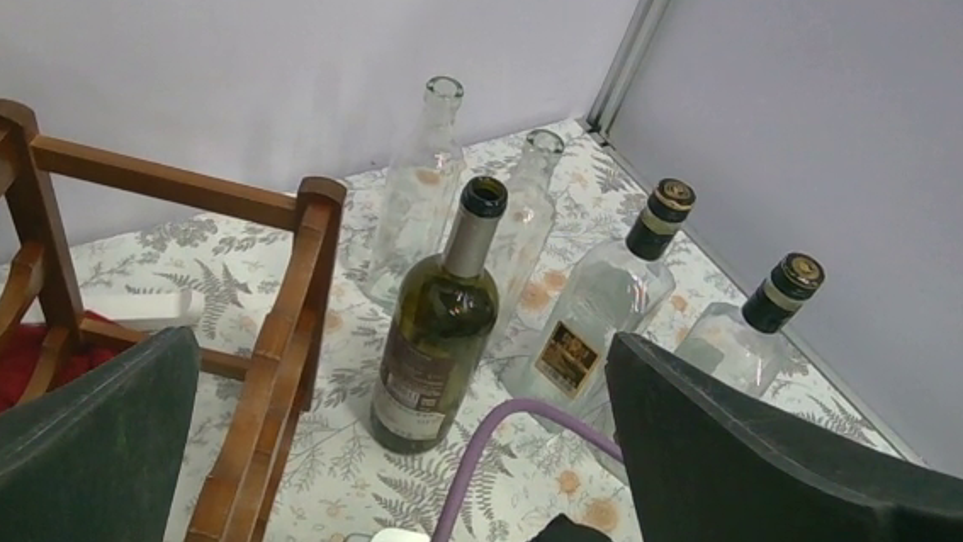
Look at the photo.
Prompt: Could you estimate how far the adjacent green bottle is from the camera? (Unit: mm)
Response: 503

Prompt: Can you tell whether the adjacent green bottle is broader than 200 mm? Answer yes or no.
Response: No

